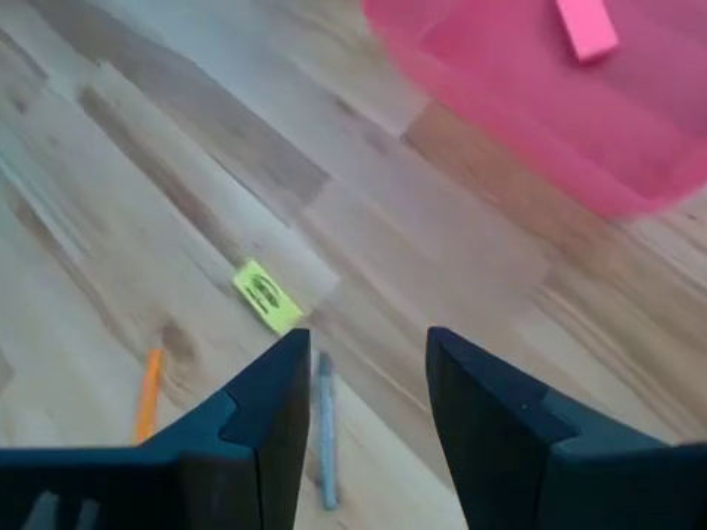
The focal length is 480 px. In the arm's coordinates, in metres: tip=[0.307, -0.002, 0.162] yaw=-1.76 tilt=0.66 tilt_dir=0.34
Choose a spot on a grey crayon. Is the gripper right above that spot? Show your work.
Grey crayon: pixel (326, 421)
Spot straight below the gripper: (460, 356)
Gap right in the picture ≈ -0.077 m
Gap up in the picture ≈ -0.037 m
Picture right, in the arm's axes = (cos(yaw), sin(yaw)) = (cos(-1.76), sin(-1.76)) = (-0.188, -0.982)
Picture up, in the arm's axes = (-sin(yaw), cos(yaw)) = (0.982, -0.188)
Move = gap right × picture right + gap up × picture up = -0.077 × (-0.188, -0.982) + (-0.037) × (0.982, -0.188) = (-0.022, 0.083) m
Target = tip + move = (0.307, -0.002) + (-0.022, 0.083) = (0.285, 0.081) m
Length of the move = √((-0.022)² + 0.083²) = 0.086 m
Lined up (within 0.02 m)? 0.086 ≥ 0.02, so no
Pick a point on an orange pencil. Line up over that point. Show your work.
Orange pencil: pixel (146, 389)
Spot straight below the gripper: (460, 356)
Gap right in the picture ≈ -0.208 m
Gap up in the picture ≈ -0.021 m
Picture right, in the arm's axes = (cos(yaw), sin(yaw)) = (cos(-1.76), sin(-1.76)) = (-0.188, -0.982)
Picture up, in the arm's axes = (-sin(yaw), cos(yaw)) = (0.982, -0.188)
Move = gap right × picture right + gap up × picture up = -0.208 × (-0.188, -0.982) + (-0.021) × (0.982, -0.188) = (0.018, 0.208) m
Target = tip + move = (0.307, -0.002) + (0.018, 0.208) = (0.325, 0.206) m
Length of the move = √(0.018² + 0.208²) = 0.209 m
Lined up to begin with (within 0.02 m)? 0.209 ≥ 0.02, so no
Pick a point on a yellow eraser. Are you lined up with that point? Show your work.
Yellow eraser: pixel (268, 299)
Spot straight below the gripper: (460, 356)
Gap right in the picture ≈ -0.115 m
Gap up in the picture ≈ 0.036 m
Picture right, in the arm's axes = (cos(yaw), sin(yaw)) = (cos(-1.76), sin(-1.76)) = (-0.188, -0.982)
Picture up, in the arm's axes = (-sin(yaw), cos(yaw)) = (0.982, -0.188)
Move = gap right × picture right + gap up × picture up = -0.115 × (-0.188, -0.982) + 0.036 × (0.982, -0.188) = (0.057, 0.106) m
Target = tip + move = (0.307, -0.002) + (0.057, 0.106) = (0.364, 0.104) m
Length of the move = √(0.057² + 0.106²) = 0.120 m
Lined up (within 0.02 m)? 0.120 ≥ 0.02, so no
